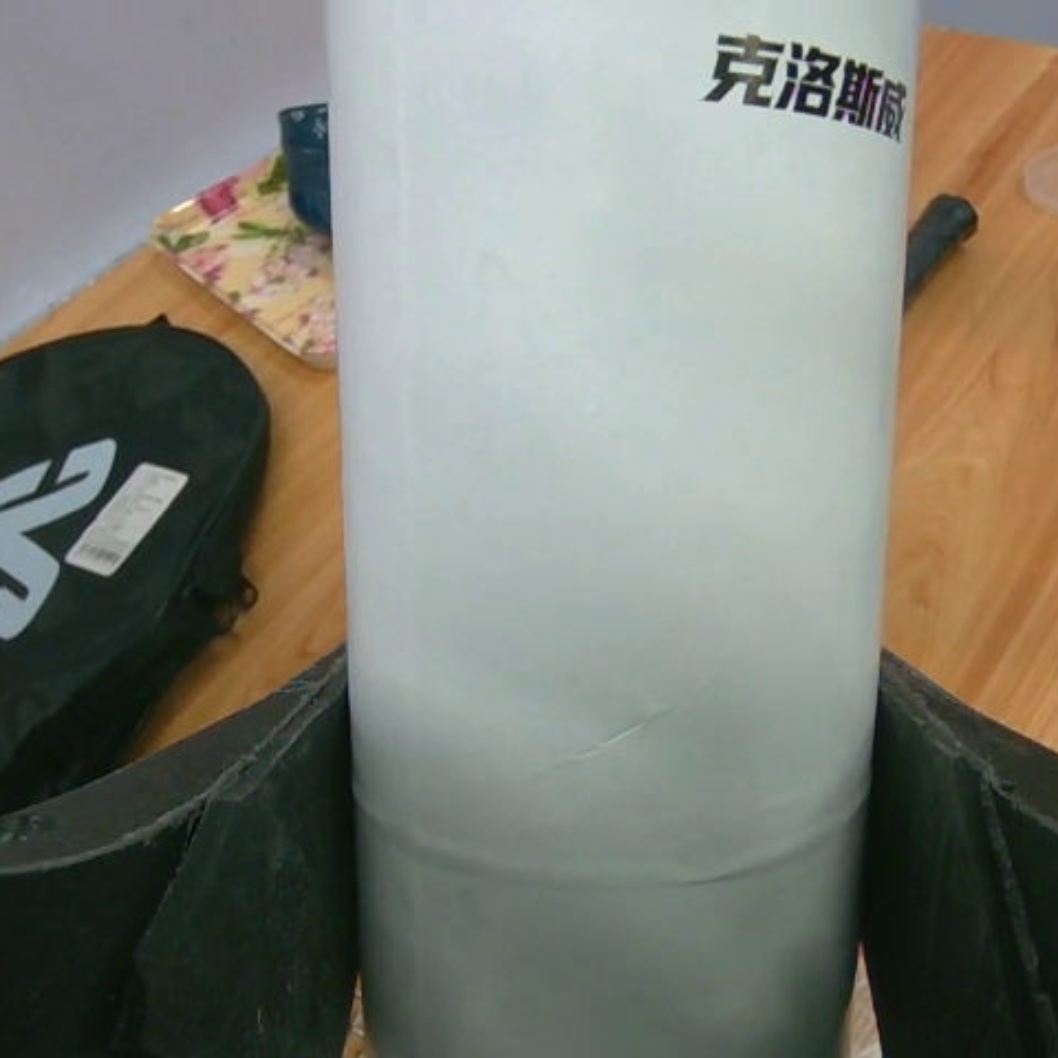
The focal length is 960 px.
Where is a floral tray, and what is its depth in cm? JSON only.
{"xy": [234, 236], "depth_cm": 61.2}
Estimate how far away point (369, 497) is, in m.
0.09
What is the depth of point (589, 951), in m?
0.09
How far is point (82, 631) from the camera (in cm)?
40.8
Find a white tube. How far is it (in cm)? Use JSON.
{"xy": [618, 236], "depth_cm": 8.0}
